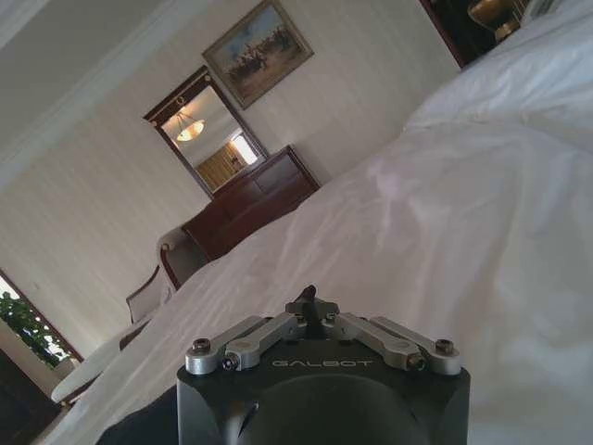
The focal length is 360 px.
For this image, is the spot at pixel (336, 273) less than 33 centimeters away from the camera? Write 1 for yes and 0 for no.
0
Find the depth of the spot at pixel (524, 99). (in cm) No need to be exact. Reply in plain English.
The spot at pixel (524, 99) has a depth from the camera of 66 centimeters.
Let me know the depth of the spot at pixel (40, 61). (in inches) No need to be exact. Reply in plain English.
The spot at pixel (40, 61) appears at a camera distance of 106 inches.
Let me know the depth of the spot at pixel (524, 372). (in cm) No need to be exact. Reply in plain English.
The depth of the spot at pixel (524, 372) is 21 centimeters.
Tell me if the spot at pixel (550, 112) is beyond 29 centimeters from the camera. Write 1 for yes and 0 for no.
1
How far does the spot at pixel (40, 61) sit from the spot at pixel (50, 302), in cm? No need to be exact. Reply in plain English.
The distance of the spot at pixel (50, 302) from the spot at pixel (40, 61) is about 246 centimeters.
